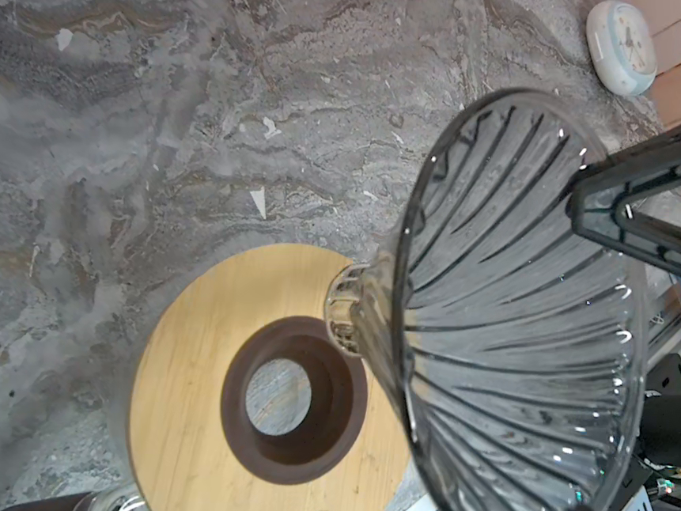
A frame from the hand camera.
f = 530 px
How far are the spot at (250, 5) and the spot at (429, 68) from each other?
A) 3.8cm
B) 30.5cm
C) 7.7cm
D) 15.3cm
D) 15.3cm

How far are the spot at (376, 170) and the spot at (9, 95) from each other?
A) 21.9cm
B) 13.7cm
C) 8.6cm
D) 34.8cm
A) 21.9cm

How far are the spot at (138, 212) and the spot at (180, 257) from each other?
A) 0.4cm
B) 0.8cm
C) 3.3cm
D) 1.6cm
C) 3.3cm

